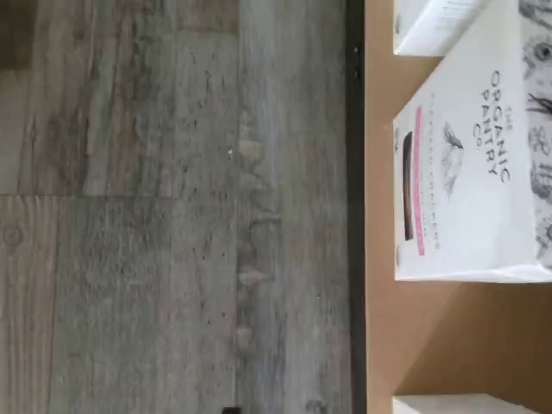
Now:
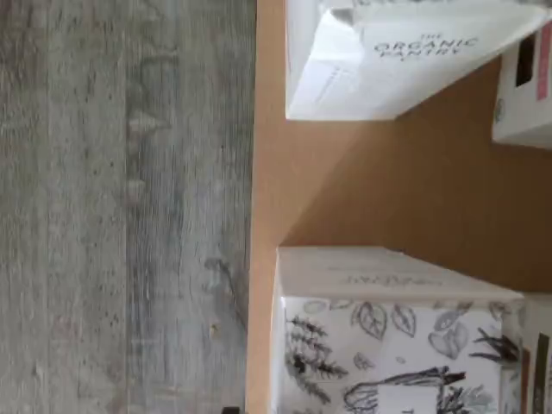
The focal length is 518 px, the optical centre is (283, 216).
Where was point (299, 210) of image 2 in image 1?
[411, 361]
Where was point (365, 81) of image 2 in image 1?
[514, 280]
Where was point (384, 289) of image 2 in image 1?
out of view
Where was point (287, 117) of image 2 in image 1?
[396, 279]
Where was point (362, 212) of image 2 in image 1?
[466, 362]
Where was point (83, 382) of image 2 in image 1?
out of view
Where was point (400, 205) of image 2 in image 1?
[498, 356]
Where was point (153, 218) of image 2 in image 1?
[259, 363]
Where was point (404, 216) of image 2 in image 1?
[503, 365]
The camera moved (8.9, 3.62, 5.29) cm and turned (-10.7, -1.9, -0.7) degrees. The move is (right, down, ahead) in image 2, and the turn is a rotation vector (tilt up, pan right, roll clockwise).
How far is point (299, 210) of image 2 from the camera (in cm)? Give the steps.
Same point in image 1: (411, 361)
Lens distortion: small
With the camera's turn undone = (411, 361) rotated by (10.7, 1.9, 0.7) degrees = (424, 263)
Parallax in x = 424 − 299 = 125 px
Pixels from centre = 424 − 283 = 141 px
Depth = (focal length × move right − pixels from centre × move ahead) / parallax = (518 × 8.9 − 141 × 5.29) / 125 = (4610.2 − 745.89) / 125 = 3864.31 / 125 = 30.9 cm
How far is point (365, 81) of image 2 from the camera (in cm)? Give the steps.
Same point in image 1: (514, 280)
Lens distortion: small
With the camera's turn undone = (514, 280) rotated by (10.7, 1.9, 0.7) degrees = (533, 186)
Parallax in x = 533 − 365 = 168 px
Pixels from centre = 533 − 283 = 250 px
Depth = (focal length × move right − pixels from centre × move ahead) / parallax = (518 × 8.9 − 250 × 5.29) / 168 = (4610.2 − 1322.5) / 168 = 3287.7 / 168 = 19.6 cm
